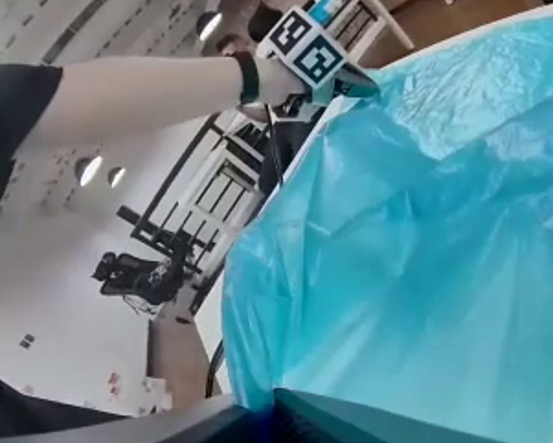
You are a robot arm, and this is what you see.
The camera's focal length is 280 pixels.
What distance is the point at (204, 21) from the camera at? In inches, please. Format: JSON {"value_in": 151.0}
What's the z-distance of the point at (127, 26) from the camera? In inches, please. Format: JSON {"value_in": 137.6}
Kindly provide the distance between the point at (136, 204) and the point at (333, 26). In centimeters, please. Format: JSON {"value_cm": 522.1}
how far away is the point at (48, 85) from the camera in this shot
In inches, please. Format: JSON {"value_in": 8.3}
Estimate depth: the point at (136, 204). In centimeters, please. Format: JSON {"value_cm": 565.6}
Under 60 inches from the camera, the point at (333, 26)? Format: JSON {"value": false}
